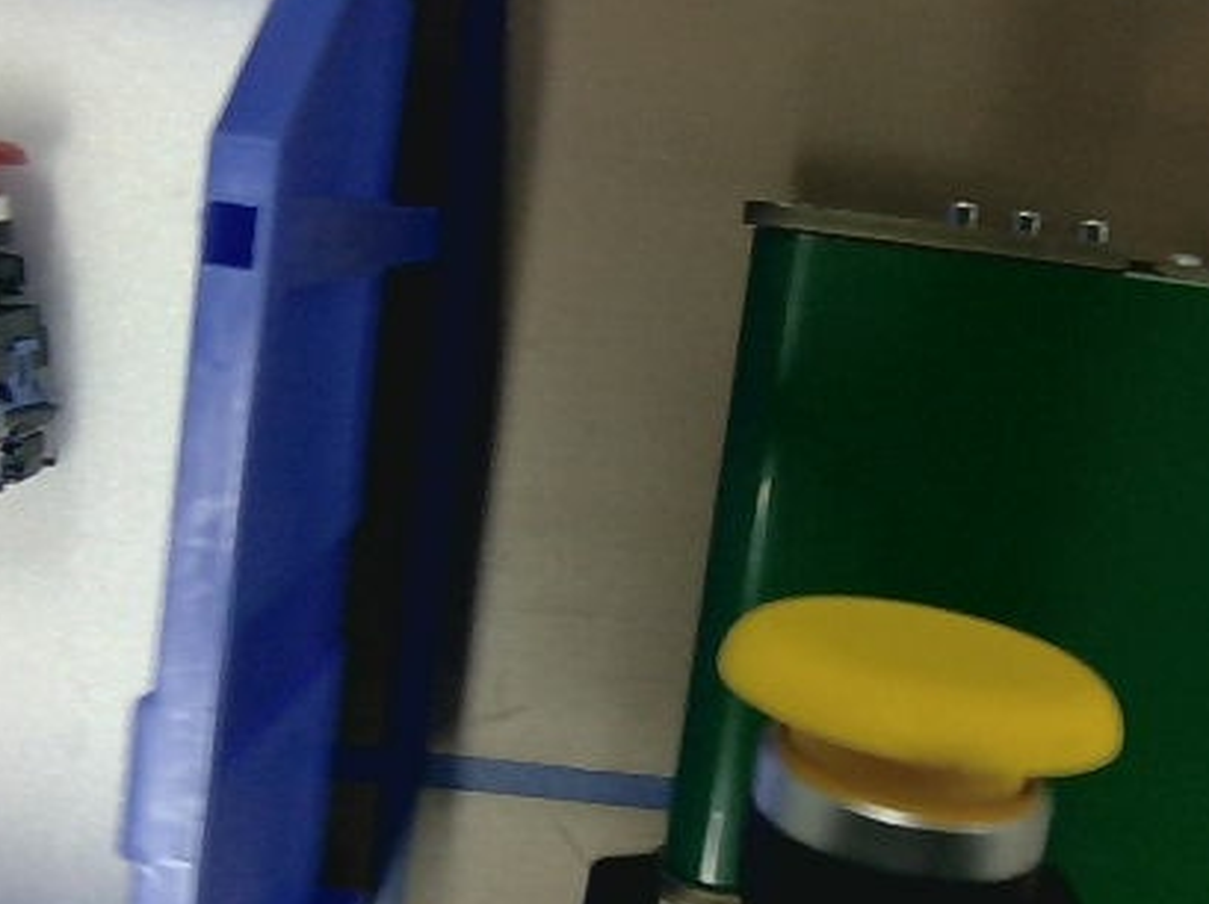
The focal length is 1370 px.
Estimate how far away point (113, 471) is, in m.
0.337
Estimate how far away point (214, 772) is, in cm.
23.8
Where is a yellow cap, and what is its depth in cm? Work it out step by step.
Location: (914, 686)
Opposite edges: (734, 629), (1105, 761)
Size in the image = sqrt((1105 - 734)^2 + (761 - 629)^2) = 394 px
Real size ≈ 4.0 cm
Distance from the camera = focal length * real size / size in the image = 1370 * 4.0 / 394 = 13.9 cm
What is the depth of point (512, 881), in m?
0.390
